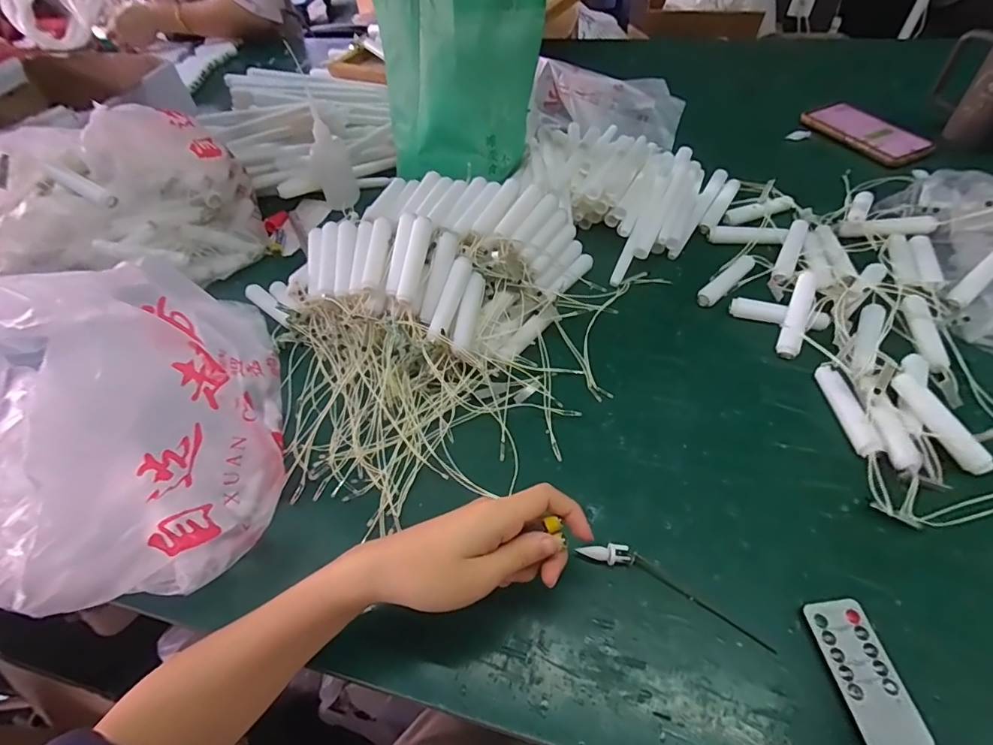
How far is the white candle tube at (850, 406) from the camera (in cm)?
41.9
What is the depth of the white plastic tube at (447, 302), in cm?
47.2
